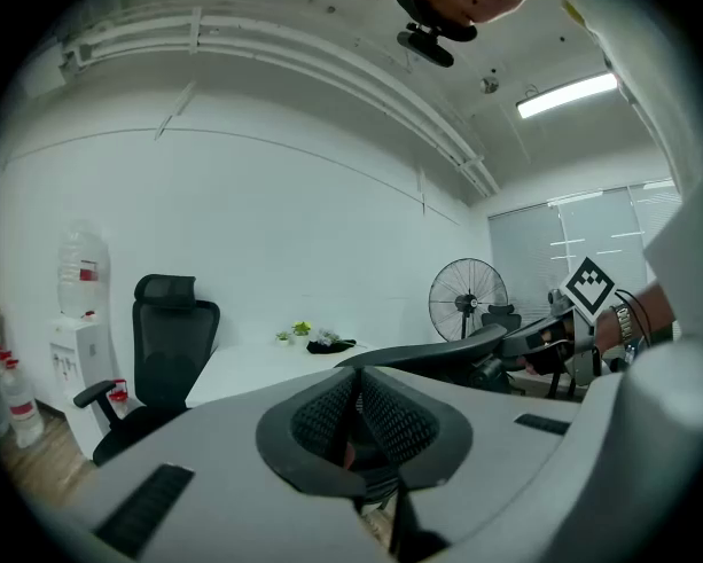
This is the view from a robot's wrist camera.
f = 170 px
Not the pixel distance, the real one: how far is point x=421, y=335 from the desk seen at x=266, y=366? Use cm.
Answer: approx. 160 cm
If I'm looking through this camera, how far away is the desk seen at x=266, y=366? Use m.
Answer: approx. 0.73 m
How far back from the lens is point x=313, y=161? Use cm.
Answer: approx. 132 cm
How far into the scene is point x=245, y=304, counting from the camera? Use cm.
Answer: approx. 102 cm
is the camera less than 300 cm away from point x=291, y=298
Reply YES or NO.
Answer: YES
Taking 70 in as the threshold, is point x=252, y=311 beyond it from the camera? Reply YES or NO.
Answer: NO
